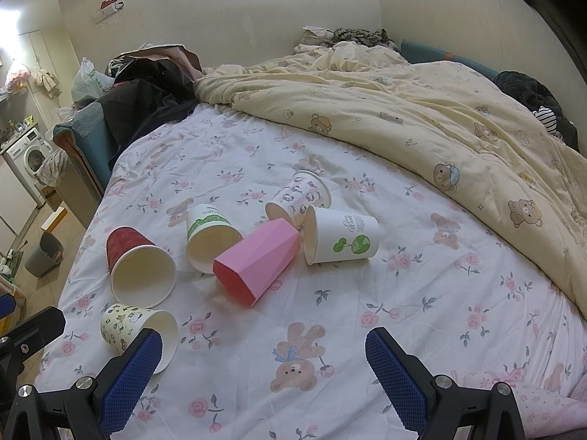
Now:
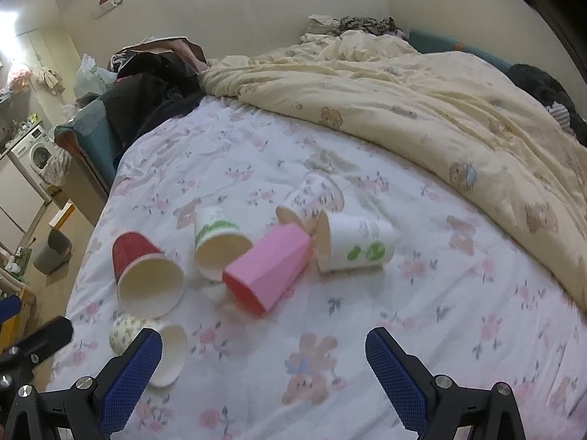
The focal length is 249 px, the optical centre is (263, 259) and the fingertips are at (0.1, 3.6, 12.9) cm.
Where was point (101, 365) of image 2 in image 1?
[97, 361]
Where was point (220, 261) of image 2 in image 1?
[211, 254]
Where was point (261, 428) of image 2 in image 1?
[250, 416]
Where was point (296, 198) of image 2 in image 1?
[284, 196]
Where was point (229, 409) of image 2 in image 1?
[218, 397]
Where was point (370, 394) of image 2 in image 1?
[359, 380]
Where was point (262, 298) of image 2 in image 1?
[251, 287]
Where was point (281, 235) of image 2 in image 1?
[270, 229]
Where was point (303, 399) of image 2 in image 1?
[292, 386]
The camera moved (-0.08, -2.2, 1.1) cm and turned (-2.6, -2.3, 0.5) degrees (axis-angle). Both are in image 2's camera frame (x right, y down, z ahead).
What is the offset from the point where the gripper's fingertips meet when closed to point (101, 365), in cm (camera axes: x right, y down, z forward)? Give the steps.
Match in image 1: (97, 361)
Lens distortion: too large to triangulate
Depth by eye ≈ 24.8 cm
Right of the camera ≈ -20.8 cm
Down from the camera ≈ 13.6 cm
Offset = (right, down, depth) − fingertips = (-20.8, 13.6, 24.8) − (0.1, 3.6, 12.9) = (-20.9, 10.0, 11.9) cm
Would the fingertips close on that exact spot? no
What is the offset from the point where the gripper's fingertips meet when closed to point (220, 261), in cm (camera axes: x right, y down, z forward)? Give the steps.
Match in image 1: (211, 254)
Lens distortion: small
With the camera's turn undone = (211, 254) rotated by (2.6, 2.3, -0.5) degrees = (221, 243)
Parallax in y = 243 − 261 = -18 px
Pixels from centre = 243 − 259 = -16 px
Depth = (focal length × move down − pixels from centre × move ahead) ÷ parallax = (249 × (-2.2) − (-16) × 1.1) ÷ (-18) = (-547.8 − (-17.6)) ÷ (-18) = -530.2 ÷ (-18) = 29.5 cm
Right of the camera = (x − centre x) × depth ÷ focal length = (220 − 263) × 29.5 ÷ 249 = -5.1 cm
Down from the camera = (y − centre y) × depth ÷ focal length = (261 − 259) × 29.5 ÷ 249 = 0.2 cm
Offset = (right, down, depth) − fingertips = (-5.1, 0.2, 29.5) − (0.1, 3.6, 12.9) = (-5.2, -3.4, 16.6) cm
Would the fingertips close on that exact spot? no
